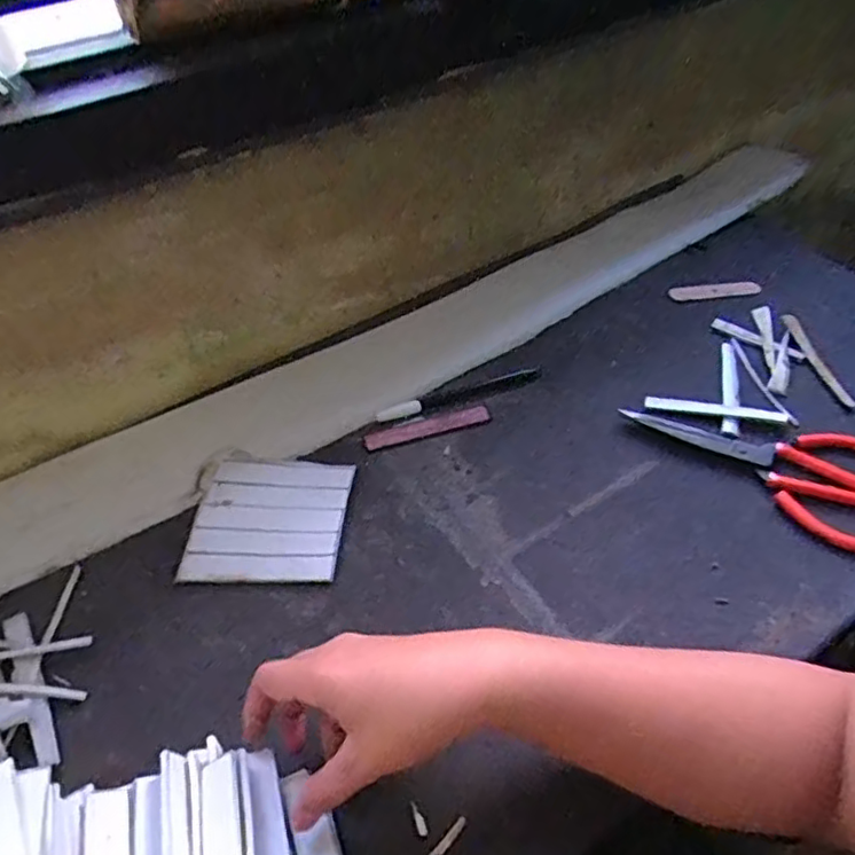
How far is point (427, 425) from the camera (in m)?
0.555
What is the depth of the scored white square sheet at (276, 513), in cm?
49.9
